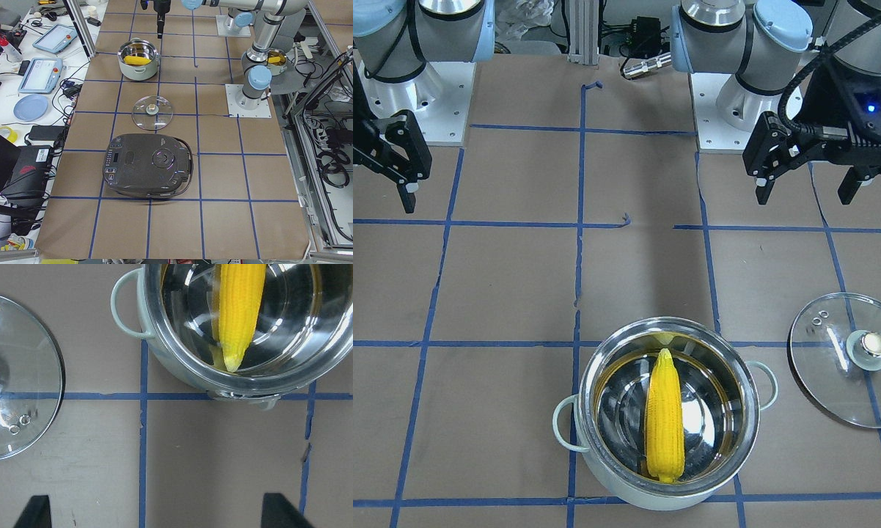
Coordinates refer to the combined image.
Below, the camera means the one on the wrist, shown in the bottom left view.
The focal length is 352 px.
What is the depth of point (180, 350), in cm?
34.4
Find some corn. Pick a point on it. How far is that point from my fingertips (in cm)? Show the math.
Where the fingertips would meet: at (155, 504), depth ≈ 15.9 cm
Corn: at (241, 300), depth ≈ 39.0 cm
Ahead = object depth − fingertip depth = 39.0 − 15.9 = 23.1 cm
Right of the fingertips ≈ 11.2 cm
Down from the fingertips ≈ -17.0 cm
Distance = √(ahead² + right² + down²) = √(23.1² + 11.2² + (-17.0)²) = 30.8 cm
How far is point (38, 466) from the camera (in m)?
0.497
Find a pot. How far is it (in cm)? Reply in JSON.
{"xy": [148, 312], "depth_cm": 33.9}
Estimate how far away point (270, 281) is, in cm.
43.7
